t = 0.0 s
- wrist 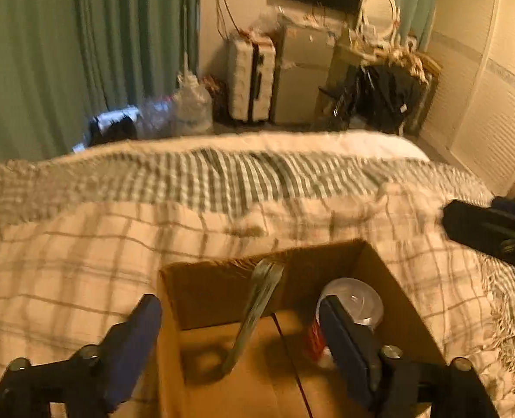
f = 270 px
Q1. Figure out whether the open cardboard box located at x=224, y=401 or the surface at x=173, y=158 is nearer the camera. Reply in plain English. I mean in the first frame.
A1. The nearer to the camera, of the surface at x=173, y=158 and the open cardboard box located at x=224, y=401, is the open cardboard box located at x=224, y=401.

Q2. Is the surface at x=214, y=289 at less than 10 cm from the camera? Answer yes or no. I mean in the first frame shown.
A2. No

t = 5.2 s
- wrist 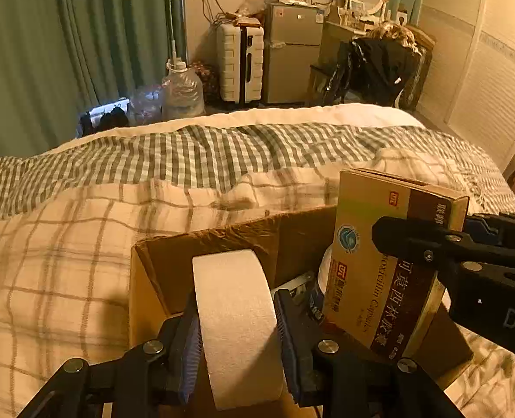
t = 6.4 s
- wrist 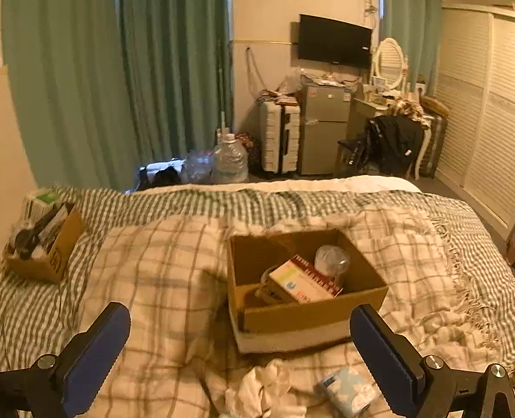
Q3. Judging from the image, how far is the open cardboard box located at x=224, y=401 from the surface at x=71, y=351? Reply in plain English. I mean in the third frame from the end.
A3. The distance from the open cardboard box located at x=224, y=401 to the surface at x=71, y=351 is 16.0 cm.

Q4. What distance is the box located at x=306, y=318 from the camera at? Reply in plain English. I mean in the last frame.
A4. Looking through the camera, the box located at x=306, y=318 is about 31.1 cm away.

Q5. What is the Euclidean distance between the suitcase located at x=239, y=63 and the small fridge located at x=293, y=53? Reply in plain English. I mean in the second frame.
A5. The vector from the suitcase located at x=239, y=63 to the small fridge located at x=293, y=53 has a length of 39.3 cm.

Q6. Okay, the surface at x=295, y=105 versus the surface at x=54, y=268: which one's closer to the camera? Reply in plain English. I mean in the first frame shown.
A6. From the camera's viewpoint, the closer of the surface at x=295, y=105 and the surface at x=54, y=268 is the surface at x=54, y=268.

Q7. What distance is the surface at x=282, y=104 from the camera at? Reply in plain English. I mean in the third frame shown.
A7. The surface at x=282, y=104 appears at a camera distance of 191.6 cm.

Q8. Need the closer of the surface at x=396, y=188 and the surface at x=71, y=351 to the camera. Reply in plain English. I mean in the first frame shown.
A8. Looking at the surface at x=396, y=188 and the surface at x=71, y=351, what sits nearer the lens is the surface at x=71, y=351.

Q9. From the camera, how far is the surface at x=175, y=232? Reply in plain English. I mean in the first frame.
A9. The surface at x=175, y=232 appears at a camera distance of 32.3 cm.

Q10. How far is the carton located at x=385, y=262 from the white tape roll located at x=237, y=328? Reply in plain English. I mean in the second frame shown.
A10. The real-world distance between the carton located at x=385, y=262 and the white tape roll located at x=237, y=328 is approximately 10.8 cm.

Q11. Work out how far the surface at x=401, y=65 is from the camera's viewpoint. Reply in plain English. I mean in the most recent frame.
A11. The camera depth at the surface at x=401, y=65 is 209.0 cm.

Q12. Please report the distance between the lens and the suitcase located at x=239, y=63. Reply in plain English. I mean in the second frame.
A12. From where the picture was taken, the suitcase located at x=239, y=63 is about 158.1 cm away.

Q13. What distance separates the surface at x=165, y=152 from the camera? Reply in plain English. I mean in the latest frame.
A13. The surface at x=165, y=152 has a depth from the camera of 224.8 cm.

